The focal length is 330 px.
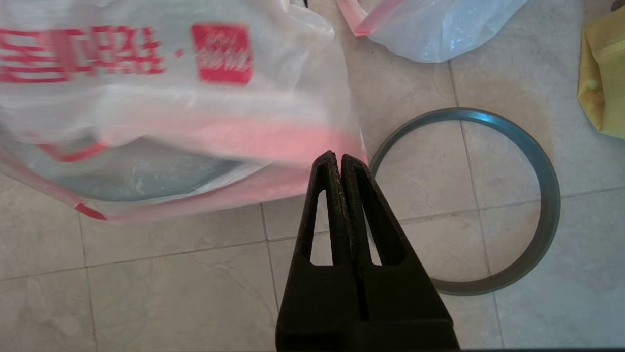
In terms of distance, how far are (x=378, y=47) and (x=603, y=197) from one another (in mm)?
364

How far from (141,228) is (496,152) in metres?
0.539

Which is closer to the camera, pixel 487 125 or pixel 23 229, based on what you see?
pixel 487 125

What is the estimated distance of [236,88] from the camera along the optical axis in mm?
198

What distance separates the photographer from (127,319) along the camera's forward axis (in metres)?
0.515

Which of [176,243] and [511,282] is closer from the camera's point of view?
[511,282]

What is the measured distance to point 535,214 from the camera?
44.0 centimetres

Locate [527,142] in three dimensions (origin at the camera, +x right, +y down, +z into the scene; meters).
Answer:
(0.287, -0.045, 0.435)

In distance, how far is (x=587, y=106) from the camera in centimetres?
42.5

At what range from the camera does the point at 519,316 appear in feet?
1.448

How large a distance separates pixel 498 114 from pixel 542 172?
0.096 meters

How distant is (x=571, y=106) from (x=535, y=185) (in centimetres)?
11.6

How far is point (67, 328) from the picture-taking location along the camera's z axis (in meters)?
0.528

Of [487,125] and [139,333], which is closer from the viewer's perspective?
[487,125]

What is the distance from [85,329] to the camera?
0.524 meters

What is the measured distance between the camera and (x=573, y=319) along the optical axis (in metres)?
0.433

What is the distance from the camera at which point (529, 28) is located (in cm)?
44.4

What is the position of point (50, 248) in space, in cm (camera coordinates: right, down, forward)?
(-43.2, 11.9, 53.5)

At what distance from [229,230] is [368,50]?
336 mm

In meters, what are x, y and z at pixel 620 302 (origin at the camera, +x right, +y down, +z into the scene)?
(0.404, 0.166, 0.426)

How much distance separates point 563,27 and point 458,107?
0.176 metres
